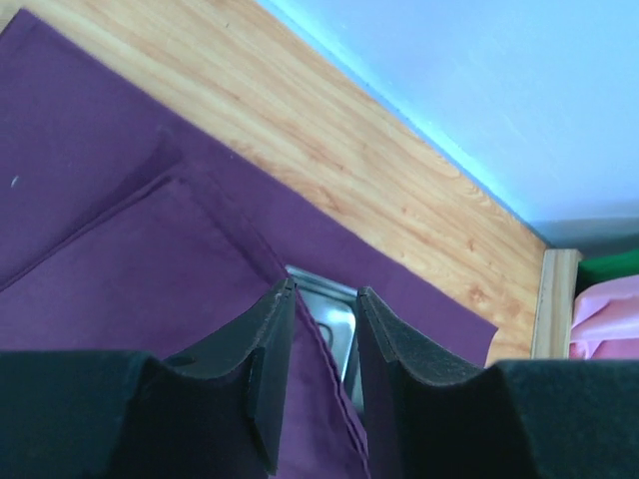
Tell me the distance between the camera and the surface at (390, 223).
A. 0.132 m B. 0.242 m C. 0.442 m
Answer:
C. 0.442 m
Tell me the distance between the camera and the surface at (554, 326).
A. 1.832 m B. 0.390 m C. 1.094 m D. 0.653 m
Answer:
D. 0.653 m
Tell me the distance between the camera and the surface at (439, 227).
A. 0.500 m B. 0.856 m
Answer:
A. 0.500 m
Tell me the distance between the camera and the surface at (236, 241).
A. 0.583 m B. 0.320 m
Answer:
B. 0.320 m
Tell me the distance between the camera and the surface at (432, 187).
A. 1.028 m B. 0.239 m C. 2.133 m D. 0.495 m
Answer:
D. 0.495 m
